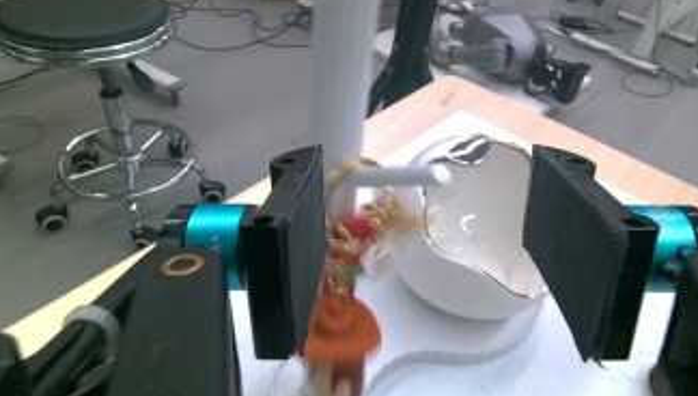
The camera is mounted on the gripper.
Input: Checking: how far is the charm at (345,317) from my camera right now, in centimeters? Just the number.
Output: 19.1
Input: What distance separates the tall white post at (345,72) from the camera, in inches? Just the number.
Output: 5.7
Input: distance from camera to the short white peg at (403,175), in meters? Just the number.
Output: 0.157
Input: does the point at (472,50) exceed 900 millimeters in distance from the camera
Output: Yes.
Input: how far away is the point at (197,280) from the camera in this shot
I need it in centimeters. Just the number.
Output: 6.7
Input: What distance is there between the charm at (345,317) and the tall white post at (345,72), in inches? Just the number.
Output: 3.9
